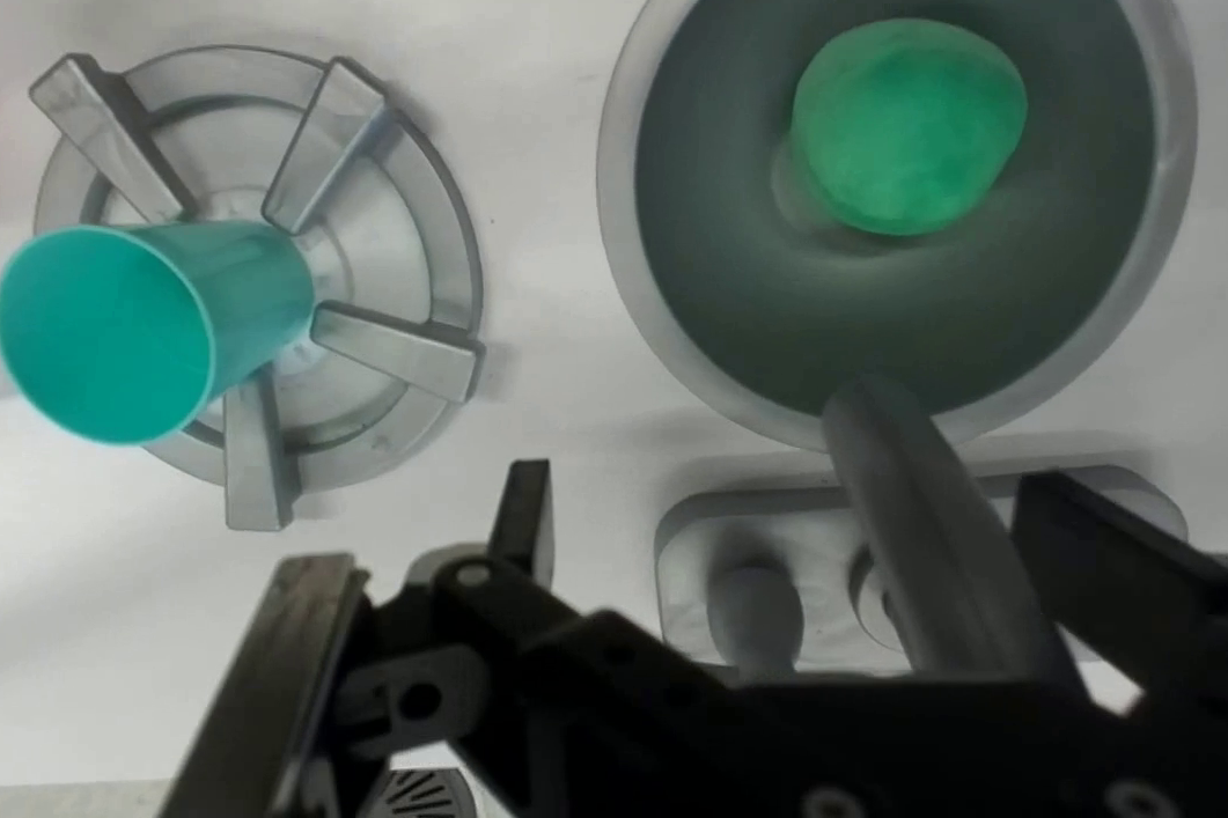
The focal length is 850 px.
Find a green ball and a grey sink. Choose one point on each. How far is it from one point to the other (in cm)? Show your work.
Green ball: pixel (910, 124), depth ≈ 27.0 cm
Grey sink: pixel (1173, 135), depth ≈ 25.1 cm
Gap in the image plane ≈ 7.2 cm
Depth gap = 27.0 − 25.1 = 1.9 cm
Total distance = √(gap in the image plane² + depth gap²) = √(7.2² + 1.9²) = 7.4 cm
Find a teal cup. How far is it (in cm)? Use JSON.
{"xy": [154, 326], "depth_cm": 21.2}
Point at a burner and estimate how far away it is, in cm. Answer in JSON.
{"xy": [447, 229], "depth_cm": 25.5}
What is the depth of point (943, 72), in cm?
26.7
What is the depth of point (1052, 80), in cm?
26.9
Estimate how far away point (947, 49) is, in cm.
26.8
